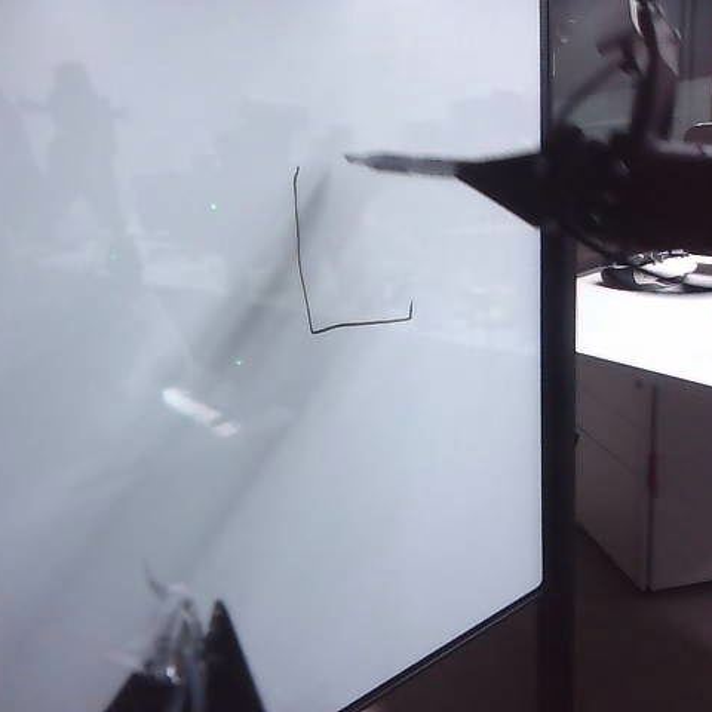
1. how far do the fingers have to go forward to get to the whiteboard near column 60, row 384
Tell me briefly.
31.8 centimetres forward.
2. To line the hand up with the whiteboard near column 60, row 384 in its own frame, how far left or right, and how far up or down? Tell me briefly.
You'd move 13.0 centimetres left and 15.4 centimetres down.
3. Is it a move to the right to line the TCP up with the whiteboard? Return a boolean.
False
